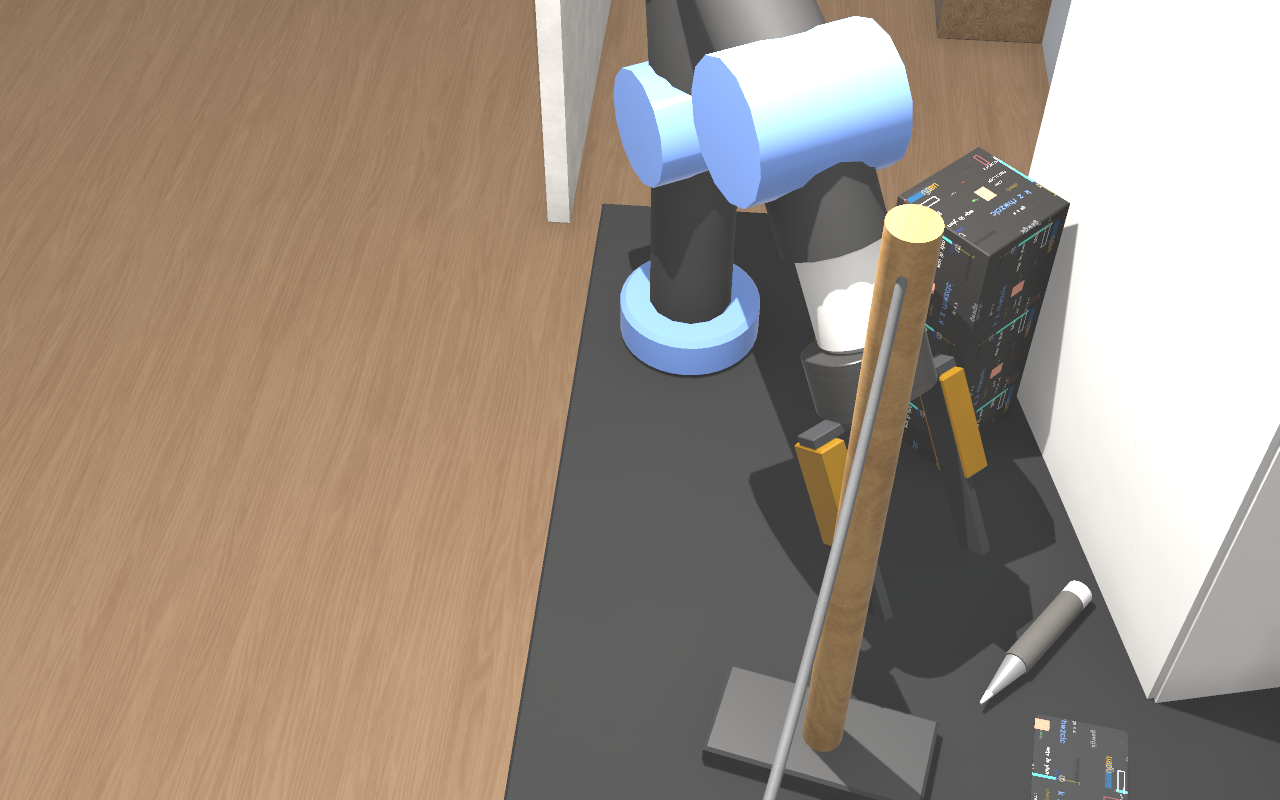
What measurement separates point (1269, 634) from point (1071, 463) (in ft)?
0.566

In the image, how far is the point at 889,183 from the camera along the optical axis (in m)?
2.214

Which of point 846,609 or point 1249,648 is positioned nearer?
point 846,609

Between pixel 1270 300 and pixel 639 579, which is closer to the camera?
pixel 1270 300

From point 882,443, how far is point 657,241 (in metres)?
0.402

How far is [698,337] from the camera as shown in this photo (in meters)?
1.050

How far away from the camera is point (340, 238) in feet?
6.983

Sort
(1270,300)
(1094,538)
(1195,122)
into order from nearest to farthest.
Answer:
(1270,300) → (1195,122) → (1094,538)

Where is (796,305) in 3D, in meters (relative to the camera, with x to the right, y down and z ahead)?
(0.119, -0.072, 1.123)

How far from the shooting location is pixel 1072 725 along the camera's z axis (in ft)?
2.881

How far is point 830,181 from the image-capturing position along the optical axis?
0.732 meters

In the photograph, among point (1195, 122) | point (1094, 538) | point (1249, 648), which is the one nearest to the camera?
point (1195, 122)

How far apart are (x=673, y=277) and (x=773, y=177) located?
12.51 inches

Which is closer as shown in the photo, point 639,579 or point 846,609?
point 846,609

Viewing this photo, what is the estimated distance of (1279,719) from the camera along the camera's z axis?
0.882 metres

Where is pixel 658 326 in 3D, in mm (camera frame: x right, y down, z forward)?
(13, -53, 1057)

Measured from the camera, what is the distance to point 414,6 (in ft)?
8.317

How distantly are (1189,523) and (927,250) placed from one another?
334mm

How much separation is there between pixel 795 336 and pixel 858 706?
0.324 m

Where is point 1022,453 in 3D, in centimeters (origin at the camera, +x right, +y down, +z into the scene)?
(26.5, 3.7, 102.3)

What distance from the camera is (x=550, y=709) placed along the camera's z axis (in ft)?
2.907

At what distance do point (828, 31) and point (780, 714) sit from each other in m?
0.391

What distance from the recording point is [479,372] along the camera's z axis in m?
1.948
